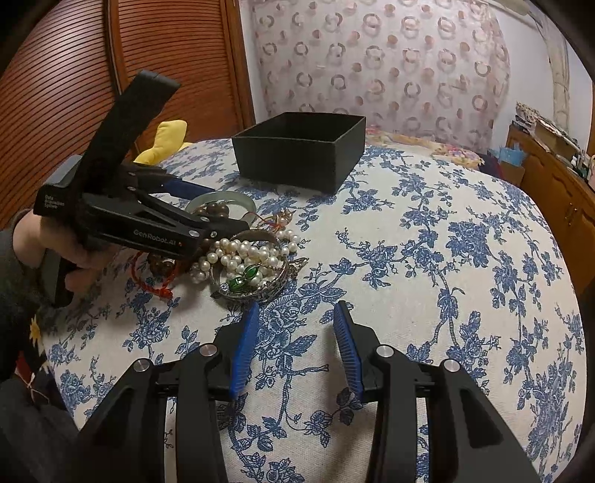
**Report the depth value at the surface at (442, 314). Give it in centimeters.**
approx. 12.5 cm

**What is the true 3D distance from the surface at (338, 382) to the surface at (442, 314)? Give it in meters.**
approx. 0.081 m

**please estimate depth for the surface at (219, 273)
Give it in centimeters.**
approx. 16.7 cm

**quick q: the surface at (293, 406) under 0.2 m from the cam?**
yes

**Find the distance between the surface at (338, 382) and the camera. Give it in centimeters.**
approx. 10.7 cm

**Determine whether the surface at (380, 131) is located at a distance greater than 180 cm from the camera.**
no

